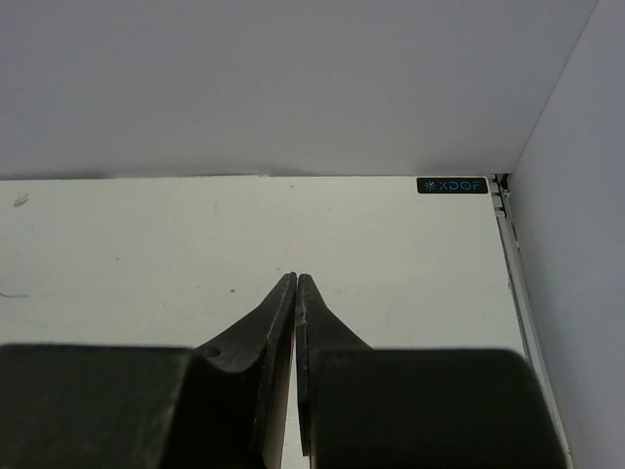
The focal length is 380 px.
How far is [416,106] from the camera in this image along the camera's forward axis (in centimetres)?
53.1

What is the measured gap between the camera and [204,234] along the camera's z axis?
61.9 cm

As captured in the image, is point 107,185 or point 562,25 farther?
point 107,185

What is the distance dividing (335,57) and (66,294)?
52.7cm

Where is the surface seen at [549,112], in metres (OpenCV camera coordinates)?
(0.314, -0.169, 0.502)

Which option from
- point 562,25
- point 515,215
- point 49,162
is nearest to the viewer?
point 562,25

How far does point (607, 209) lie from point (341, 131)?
13.78 inches

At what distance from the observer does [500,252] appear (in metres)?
0.550

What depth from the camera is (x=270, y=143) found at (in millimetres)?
614

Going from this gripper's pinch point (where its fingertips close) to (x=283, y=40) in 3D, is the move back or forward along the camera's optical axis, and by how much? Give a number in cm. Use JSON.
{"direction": "forward", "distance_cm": 31.6}

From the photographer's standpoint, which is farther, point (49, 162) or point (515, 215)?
point (49, 162)

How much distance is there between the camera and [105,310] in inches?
22.22

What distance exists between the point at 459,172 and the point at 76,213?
667 mm

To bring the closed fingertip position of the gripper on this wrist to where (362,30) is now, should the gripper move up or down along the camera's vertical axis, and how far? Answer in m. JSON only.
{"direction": "up", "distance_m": 0.264}

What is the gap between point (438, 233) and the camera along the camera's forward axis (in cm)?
57.8

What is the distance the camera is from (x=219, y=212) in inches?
25.24

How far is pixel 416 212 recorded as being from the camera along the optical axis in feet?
1.974

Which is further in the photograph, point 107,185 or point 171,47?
point 107,185

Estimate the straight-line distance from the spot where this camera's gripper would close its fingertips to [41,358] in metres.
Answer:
0.118

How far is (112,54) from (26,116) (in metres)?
0.223

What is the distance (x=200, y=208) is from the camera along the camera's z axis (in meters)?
0.650

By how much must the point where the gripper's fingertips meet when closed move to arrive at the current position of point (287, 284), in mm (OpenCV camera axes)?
(-2, -1, -16)

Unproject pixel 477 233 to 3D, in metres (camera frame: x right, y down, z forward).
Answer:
(0.246, -0.011, 0.571)

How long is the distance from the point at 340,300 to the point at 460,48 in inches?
13.91

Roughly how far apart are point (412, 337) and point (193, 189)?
44.1 cm

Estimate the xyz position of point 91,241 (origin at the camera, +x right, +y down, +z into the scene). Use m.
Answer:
(-0.371, 0.003, 0.635)

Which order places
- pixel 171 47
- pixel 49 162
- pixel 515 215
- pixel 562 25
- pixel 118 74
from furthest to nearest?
pixel 49 162 → pixel 515 215 → pixel 118 74 → pixel 171 47 → pixel 562 25
